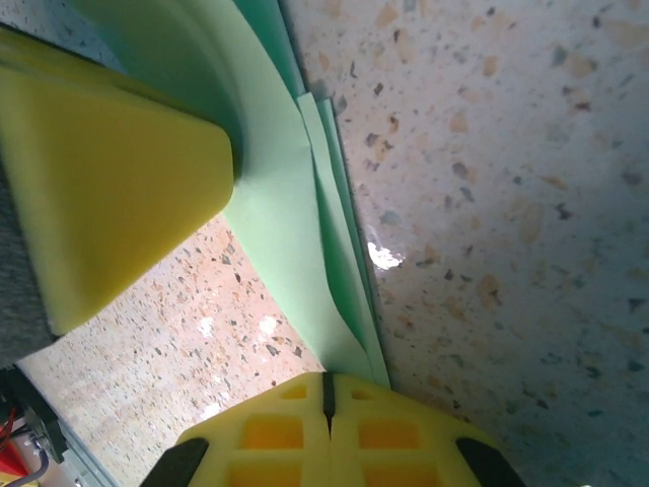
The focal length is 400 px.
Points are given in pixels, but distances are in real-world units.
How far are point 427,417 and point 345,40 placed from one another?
6.4cm

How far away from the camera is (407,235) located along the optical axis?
0.068 m

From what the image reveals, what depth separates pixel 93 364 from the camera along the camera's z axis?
8.49 inches

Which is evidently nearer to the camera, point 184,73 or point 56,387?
point 184,73

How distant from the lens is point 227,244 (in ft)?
0.329

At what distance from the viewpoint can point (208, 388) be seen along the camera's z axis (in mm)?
137

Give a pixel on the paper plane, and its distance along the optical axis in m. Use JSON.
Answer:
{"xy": [274, 202], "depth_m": 0.081}

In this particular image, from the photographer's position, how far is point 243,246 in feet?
0.309

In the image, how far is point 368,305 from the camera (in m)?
0.077

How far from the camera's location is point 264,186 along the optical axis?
8.1 centimetres

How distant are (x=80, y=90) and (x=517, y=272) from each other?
0.210 feet

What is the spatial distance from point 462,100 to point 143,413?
202 millimetres

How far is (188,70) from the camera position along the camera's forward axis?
0.271 feet

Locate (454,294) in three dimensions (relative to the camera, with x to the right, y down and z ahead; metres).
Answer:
(0.022, 0.008, 0.066)

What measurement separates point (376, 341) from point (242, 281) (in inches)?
1.57

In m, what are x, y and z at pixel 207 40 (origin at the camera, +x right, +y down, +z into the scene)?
(-0.023, -0.040, 0.075)

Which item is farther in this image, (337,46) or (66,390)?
(66,390)

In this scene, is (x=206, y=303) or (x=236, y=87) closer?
(x=236, y=87)
